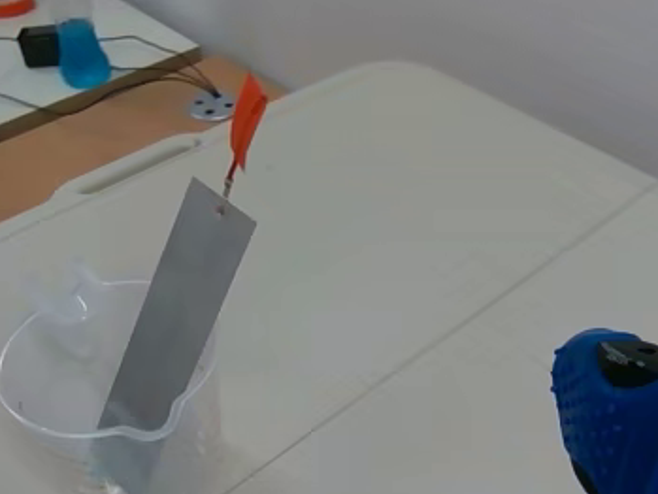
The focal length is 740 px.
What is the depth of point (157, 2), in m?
1.165
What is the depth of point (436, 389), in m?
0.409
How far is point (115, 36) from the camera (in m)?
1.125
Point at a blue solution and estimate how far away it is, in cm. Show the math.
Pixel: (82, 57)
Opposite edges: (80, 20), (87, 88)
Apparent span = sqrt((87 - 80)^2 + (88 - 20)^2) = 68 px
True span: about 8.8 cm
Depth = focal length * true span / apparent span = 740 * 8.8 / 68 = 95.8 cm
